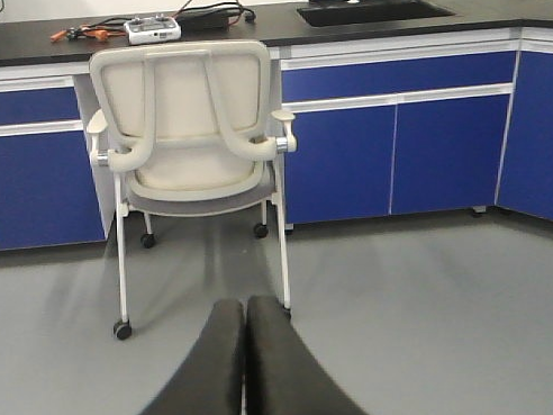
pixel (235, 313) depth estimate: 10.8 cm.
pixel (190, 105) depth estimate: 130.8 cm.
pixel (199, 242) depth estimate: 208.1 cm.
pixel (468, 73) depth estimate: 183.1 cm.
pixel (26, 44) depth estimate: 177.0 cm.
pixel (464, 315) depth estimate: 166.7 cm.
